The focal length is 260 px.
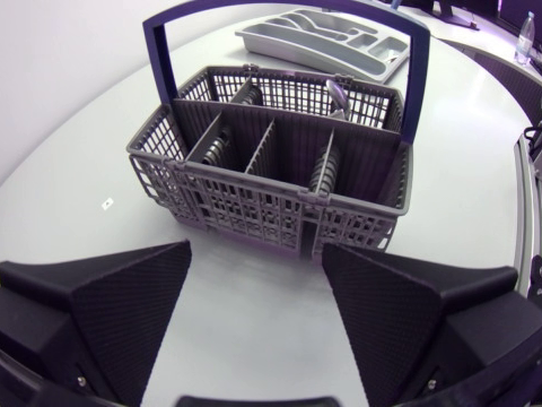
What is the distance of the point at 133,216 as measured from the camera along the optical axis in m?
0.292

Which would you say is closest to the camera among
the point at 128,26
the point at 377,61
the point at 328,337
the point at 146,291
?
the point at 146,291

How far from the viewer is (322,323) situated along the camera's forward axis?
0.704 feet

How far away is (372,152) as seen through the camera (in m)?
0.204

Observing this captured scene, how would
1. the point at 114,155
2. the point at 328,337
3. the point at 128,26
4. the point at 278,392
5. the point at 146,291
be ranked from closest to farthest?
the point at 146,291 < the point at 278,392 < the point at 328,337 < the point at 114,155 < the point at 128,26

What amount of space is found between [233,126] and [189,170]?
0.071 meters

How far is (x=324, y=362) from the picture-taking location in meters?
0.194

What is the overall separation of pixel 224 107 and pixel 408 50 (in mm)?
530

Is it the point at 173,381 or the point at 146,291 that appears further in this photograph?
the point at 173,381

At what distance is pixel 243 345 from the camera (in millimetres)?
207

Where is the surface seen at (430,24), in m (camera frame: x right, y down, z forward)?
(0.724, -0.761, 0.753)

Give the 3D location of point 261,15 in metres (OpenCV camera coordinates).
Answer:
(-0.028, -0.741, 0.815)

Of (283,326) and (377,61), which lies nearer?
(283,326)

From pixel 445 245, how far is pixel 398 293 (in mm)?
257

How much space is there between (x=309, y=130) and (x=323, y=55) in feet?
0.970

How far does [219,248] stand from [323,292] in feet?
0.379

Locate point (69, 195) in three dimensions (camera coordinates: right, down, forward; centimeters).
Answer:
(-32.5, -0.7, 32.1)

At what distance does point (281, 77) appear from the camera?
247 millimetres

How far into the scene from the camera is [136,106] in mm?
443

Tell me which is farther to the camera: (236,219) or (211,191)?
(236,219)

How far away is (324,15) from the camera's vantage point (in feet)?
1.890

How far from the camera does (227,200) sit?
20.6 centimetres

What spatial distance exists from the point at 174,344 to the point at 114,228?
0.548 feet
